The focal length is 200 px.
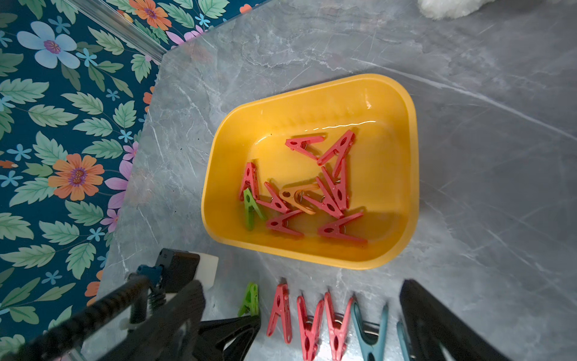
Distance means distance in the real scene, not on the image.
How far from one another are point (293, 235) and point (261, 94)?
0.760 ft

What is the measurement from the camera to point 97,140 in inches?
20.39

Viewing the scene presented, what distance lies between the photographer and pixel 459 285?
0.178 metres

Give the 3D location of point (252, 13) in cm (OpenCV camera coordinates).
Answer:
(-9.2, -31.5, 42.1)

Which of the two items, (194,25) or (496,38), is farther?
(194,25)

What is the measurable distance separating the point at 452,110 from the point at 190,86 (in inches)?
20.21

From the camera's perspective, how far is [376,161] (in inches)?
9.15

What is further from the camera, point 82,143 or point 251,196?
point 82,143

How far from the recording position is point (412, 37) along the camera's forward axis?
24.6 centimetres

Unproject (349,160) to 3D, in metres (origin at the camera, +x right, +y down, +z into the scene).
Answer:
(0.065, -0.018, 0.248)

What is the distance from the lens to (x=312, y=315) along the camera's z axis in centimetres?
23.1

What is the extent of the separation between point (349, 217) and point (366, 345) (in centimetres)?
11.1

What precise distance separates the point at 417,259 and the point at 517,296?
70 mm

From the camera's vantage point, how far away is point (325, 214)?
0.245m

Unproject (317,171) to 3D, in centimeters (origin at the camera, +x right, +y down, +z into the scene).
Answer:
(2.8, -0.5, 26.3)

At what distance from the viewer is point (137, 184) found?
49.5 cm

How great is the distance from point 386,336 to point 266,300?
14.3cm

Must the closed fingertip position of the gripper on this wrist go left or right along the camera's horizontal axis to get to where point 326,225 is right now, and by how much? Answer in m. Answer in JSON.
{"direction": "right", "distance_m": 0.034}

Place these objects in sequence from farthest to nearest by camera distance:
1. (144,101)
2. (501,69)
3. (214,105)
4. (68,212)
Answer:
(144,101) > (68,212) > (214,105) > (501,69)

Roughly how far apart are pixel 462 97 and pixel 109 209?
77.3 centimetres

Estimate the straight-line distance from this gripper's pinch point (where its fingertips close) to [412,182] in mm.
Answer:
115

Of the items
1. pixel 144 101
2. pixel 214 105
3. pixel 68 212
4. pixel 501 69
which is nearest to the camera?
pixel 501 69

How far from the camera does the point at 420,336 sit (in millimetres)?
77

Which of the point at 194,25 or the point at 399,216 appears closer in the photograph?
the point at 399,216

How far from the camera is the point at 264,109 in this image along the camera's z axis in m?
0.263

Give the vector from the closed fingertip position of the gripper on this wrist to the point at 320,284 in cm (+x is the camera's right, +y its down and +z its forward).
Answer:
(2.7, 6.6, 13.9)

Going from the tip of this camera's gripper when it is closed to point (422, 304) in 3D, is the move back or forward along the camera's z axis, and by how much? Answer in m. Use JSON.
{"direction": "back", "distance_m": 0.021}
